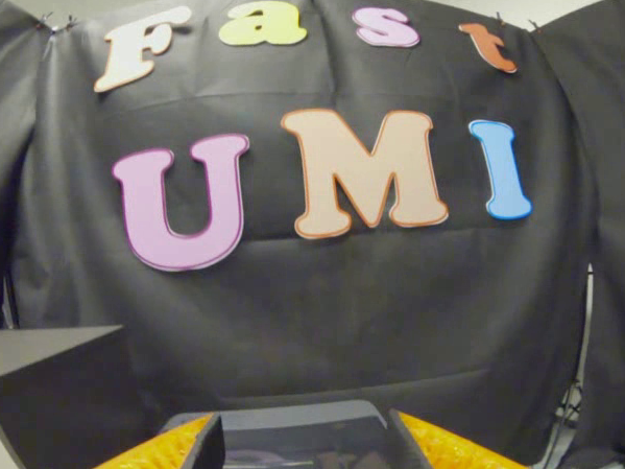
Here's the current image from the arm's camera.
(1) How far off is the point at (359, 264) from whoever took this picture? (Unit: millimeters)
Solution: Around 671 mm
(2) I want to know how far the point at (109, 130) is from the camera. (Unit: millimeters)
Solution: Around 676 mm
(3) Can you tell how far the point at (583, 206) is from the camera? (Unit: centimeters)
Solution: Around 75.0 cm
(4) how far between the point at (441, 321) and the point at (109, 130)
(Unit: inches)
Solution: Around 35.8 in
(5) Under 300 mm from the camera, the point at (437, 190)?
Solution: No
